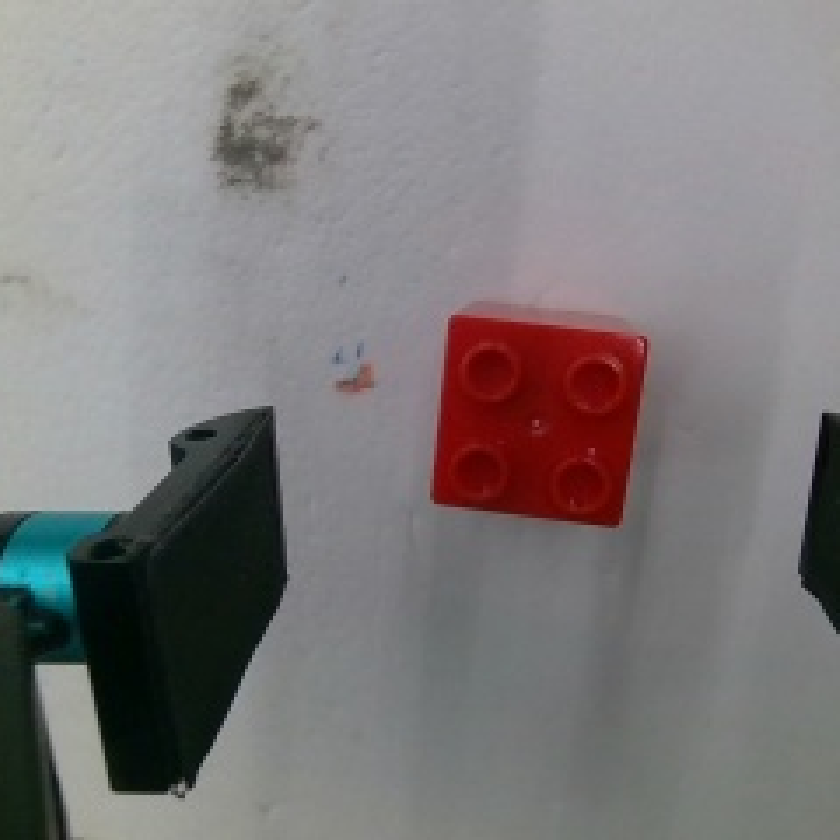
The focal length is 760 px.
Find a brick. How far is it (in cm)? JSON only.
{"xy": [533, 418], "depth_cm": 12.0}
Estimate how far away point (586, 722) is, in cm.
16.7
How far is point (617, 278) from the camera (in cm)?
15.0
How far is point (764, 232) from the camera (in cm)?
14.5
